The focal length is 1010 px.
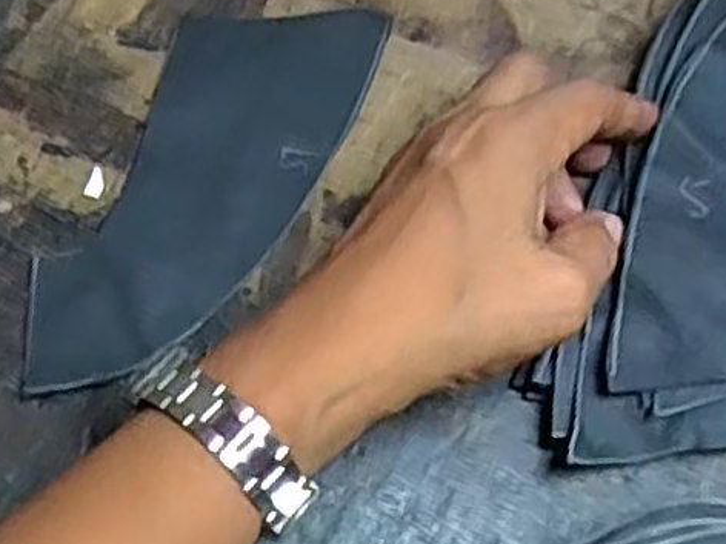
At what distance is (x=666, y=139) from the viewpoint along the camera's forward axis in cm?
34.2

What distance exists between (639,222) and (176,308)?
14.6 cm

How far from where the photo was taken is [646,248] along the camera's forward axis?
323 mm

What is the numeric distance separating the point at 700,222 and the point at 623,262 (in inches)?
1.18

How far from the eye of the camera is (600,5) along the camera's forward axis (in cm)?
39.1

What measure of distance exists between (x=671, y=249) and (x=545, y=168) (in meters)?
0.062

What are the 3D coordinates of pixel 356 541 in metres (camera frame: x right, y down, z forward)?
(-0.003, 0.078, 0.297)

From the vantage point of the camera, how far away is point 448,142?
0.937ft

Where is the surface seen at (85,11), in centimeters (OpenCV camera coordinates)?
(-10.4, -9.7, 36.7)

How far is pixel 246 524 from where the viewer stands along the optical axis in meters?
0.250

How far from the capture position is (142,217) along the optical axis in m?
0.331

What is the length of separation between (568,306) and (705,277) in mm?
67

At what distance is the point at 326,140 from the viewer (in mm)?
353

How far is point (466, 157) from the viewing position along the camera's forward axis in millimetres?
280

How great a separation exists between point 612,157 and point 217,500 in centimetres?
18.3

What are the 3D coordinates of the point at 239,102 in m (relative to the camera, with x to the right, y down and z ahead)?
(-0.045, -0.060, 0.354)

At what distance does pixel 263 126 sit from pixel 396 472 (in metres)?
0.127

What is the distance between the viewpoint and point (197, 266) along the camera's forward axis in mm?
323
